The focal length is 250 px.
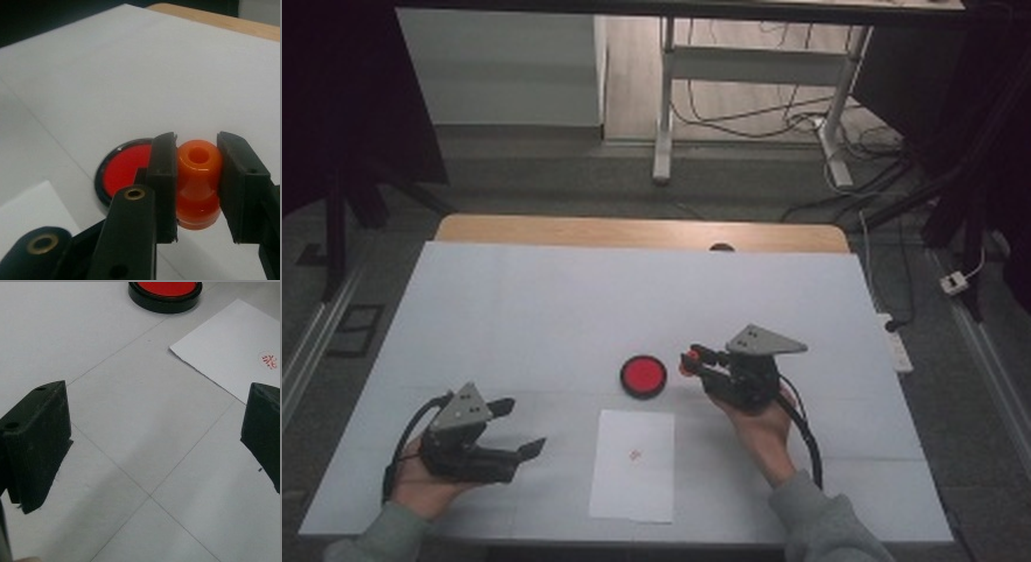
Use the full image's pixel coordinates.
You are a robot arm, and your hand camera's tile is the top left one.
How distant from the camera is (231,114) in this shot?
22.9 centimetres

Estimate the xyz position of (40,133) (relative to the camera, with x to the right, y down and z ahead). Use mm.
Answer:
(-96, -6, 263)

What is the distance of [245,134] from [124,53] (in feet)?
0.752

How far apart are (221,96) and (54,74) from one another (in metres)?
0.225

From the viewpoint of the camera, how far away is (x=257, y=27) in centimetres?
40.3

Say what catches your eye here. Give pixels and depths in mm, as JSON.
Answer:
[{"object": "stamp", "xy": [197, 181], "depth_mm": 89}]

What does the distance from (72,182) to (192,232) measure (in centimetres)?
10.2

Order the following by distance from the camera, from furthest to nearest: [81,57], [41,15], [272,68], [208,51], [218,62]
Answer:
[41,15], [81,57], [208,51], [218,62], [272,68]

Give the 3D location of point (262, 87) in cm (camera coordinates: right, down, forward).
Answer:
(12.9, -5.5, 25.1)

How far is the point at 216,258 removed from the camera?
142 mm

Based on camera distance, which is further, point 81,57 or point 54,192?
point 81,57

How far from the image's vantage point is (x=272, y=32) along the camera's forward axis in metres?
0.382

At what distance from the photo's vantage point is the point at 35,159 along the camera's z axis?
237 millimetres

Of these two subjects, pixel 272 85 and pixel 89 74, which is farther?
pixel 89 74

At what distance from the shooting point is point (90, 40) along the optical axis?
0.422 meters

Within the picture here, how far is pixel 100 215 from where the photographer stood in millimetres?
180

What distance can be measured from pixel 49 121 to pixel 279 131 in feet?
0.731

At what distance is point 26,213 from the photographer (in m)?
0.195
